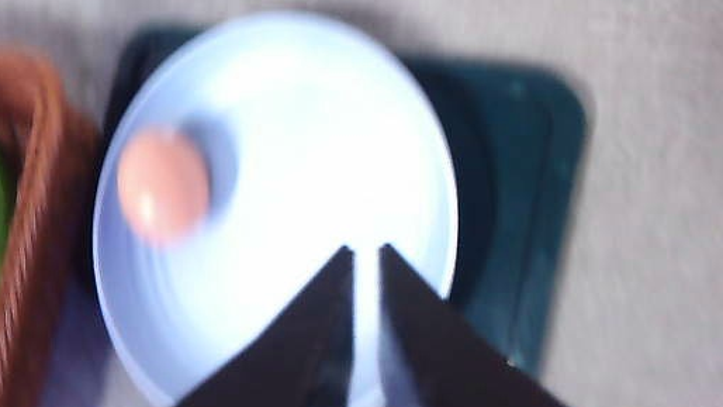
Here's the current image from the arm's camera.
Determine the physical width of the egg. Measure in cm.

approx. 4.2 cm

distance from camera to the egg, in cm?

approx. 30.2 cm

